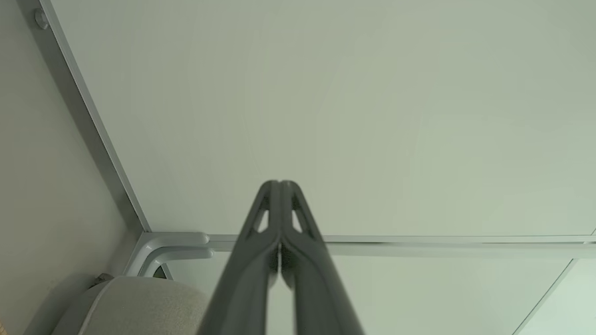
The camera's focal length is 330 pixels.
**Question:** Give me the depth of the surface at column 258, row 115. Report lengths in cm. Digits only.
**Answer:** 68.4

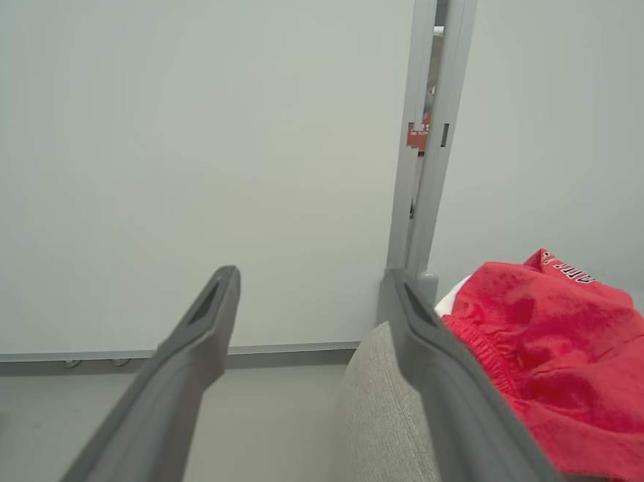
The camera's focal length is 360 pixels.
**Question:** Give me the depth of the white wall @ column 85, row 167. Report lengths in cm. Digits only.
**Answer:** 55.9

